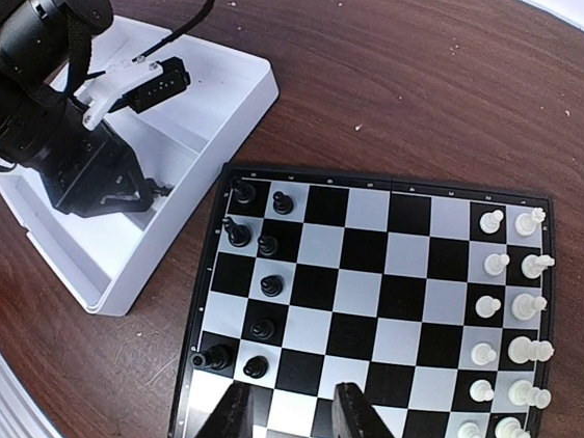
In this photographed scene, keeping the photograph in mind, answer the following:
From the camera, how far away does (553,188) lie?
253mm

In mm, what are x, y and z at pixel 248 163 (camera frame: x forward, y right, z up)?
(294, -36, 47)

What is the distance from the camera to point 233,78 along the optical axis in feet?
1.12

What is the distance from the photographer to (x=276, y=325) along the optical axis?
9.75 inches

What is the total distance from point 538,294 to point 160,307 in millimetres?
308

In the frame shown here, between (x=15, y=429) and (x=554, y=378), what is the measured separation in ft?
1.78

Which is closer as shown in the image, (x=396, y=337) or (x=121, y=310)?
(x=396, y=337)

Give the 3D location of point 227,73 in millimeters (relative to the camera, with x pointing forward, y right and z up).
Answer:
(347, -68, 154)

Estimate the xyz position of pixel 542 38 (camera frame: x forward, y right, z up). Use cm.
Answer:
(30.1, 29.5, 20.8)

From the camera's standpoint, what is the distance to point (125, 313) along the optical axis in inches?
11.24

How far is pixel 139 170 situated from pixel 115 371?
0.18 meters

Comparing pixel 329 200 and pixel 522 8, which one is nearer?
pixel 329 200

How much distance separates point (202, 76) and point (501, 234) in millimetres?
328

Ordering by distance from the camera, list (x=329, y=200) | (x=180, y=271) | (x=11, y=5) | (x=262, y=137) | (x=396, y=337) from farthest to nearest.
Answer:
(x=262, y=137), (x=180, y=271), (x=329, y=200), (x=396, y=337), (x=11, y=5)

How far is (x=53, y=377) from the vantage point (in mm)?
281

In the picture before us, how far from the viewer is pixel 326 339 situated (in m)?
0.24

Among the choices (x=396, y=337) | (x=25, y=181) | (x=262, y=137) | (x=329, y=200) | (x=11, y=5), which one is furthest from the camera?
(x=25, y=181)

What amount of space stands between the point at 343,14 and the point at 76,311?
1.413ft

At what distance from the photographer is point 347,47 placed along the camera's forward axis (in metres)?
0.34

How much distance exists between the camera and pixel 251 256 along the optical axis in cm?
26.8

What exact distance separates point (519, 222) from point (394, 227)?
0.10 m

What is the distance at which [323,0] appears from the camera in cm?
36.6

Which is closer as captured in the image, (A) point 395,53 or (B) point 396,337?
(B) point 396,337
